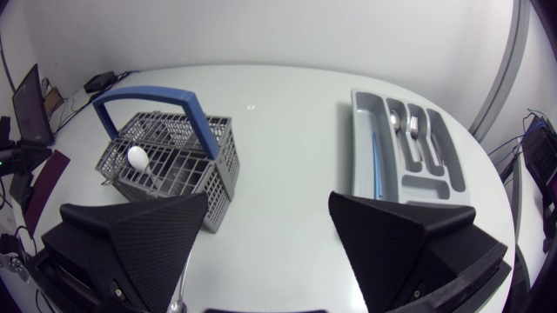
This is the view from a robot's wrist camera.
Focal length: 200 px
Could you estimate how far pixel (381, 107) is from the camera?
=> Depth: 42.7 centimeters.
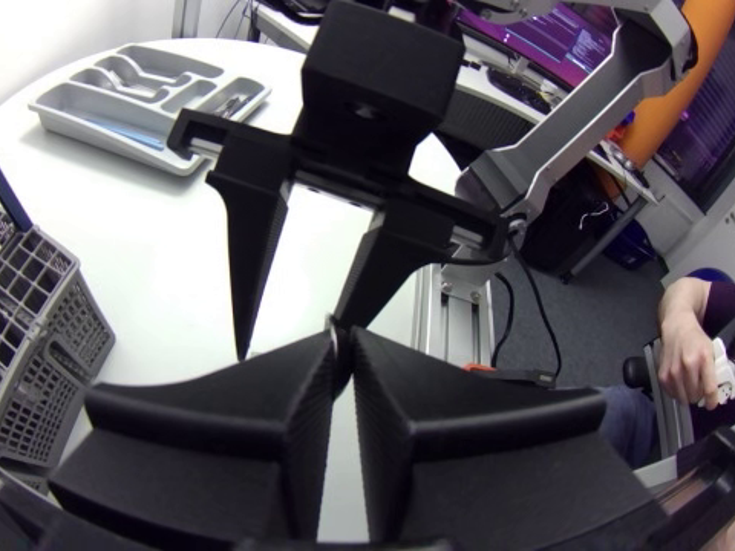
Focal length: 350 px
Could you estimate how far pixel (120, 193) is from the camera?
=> Depth: 34.5 centimeters.
